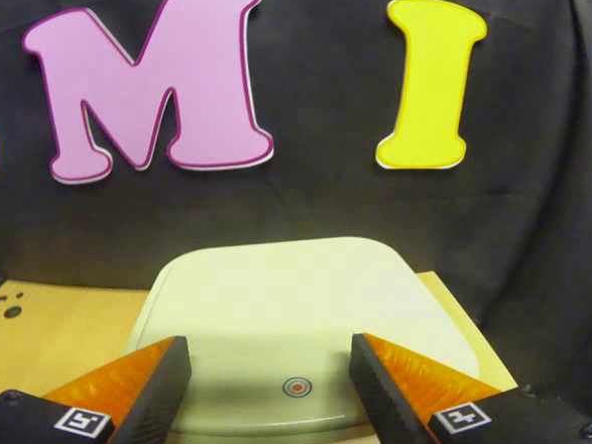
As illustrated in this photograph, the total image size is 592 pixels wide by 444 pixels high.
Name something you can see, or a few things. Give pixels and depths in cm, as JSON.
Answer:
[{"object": "lid", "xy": [306, 308], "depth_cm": 21.0}]

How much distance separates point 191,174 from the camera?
0.447m

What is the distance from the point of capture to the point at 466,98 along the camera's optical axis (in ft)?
1.347

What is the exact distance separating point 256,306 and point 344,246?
0.112 metres

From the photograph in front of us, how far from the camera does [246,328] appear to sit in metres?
0.191

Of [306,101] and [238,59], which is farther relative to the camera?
[306,101]

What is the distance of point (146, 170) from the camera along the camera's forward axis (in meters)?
0.433

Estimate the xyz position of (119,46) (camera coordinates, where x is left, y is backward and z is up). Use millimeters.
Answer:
(224, -315, 258)

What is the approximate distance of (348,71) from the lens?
1.245 feet

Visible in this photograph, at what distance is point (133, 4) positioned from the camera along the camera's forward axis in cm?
28.4

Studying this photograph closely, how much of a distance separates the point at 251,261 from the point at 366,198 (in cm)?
29.1

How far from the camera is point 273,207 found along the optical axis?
19.64 inches

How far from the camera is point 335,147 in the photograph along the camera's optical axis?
447 mm

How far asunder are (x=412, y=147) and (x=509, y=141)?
0.668 ft

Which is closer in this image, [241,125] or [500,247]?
[241,125]

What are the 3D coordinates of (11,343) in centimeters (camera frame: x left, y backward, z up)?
(58.5, -43.1, -30.6)

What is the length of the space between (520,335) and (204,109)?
0.863 m

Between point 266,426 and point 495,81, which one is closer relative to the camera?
point 266,426
